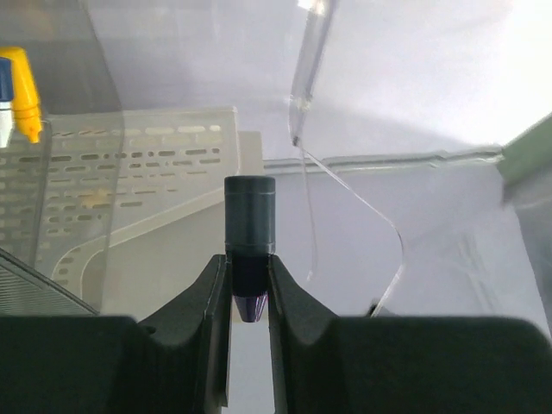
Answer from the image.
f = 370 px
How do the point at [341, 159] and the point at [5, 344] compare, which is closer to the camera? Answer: The point at [5, 344]
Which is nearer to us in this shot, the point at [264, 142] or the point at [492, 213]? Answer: The point at [264, 142]
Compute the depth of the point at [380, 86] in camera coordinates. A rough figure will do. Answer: 564 mm
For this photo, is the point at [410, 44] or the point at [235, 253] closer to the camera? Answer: The point at [235, 253]
